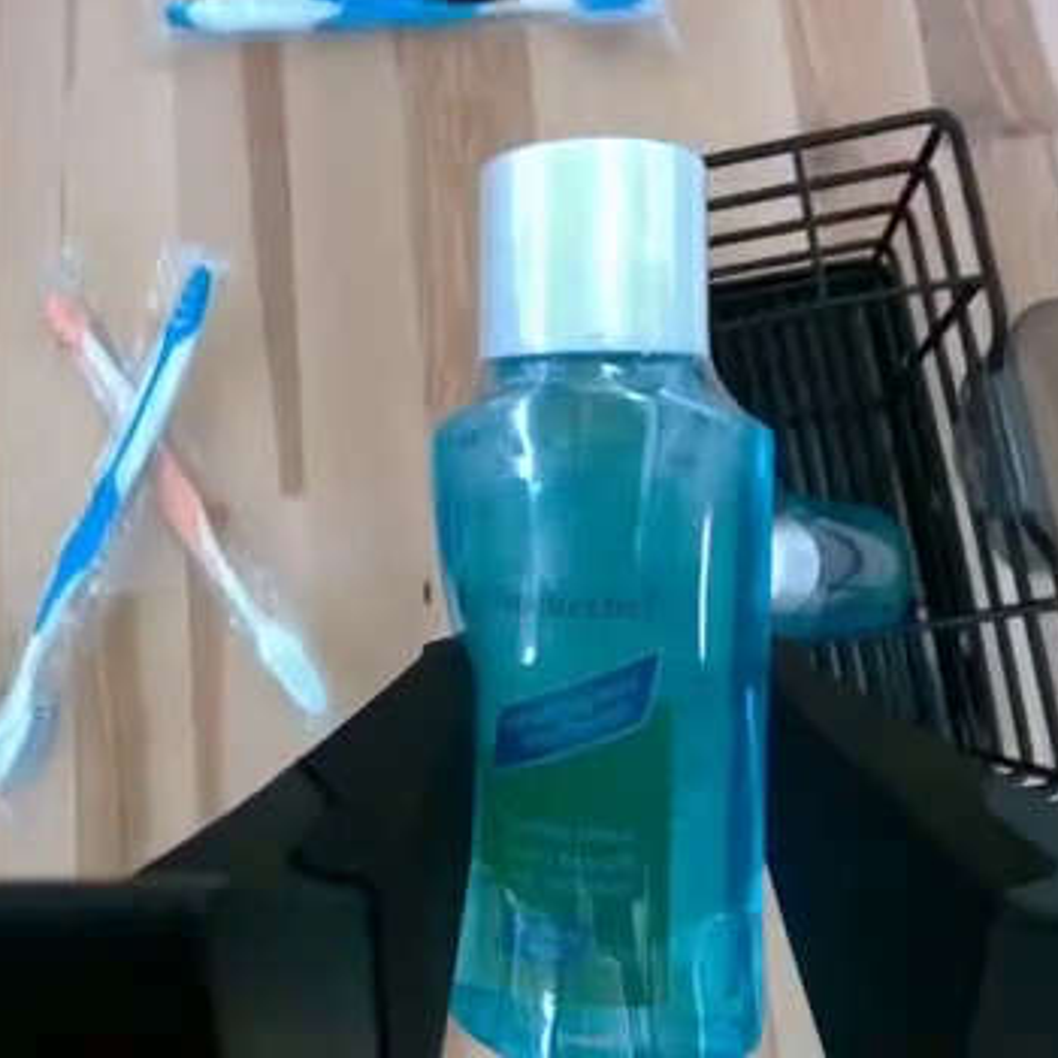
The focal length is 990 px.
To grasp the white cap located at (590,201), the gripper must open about 22 millimeters.
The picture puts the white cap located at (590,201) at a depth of 90 millimeters.
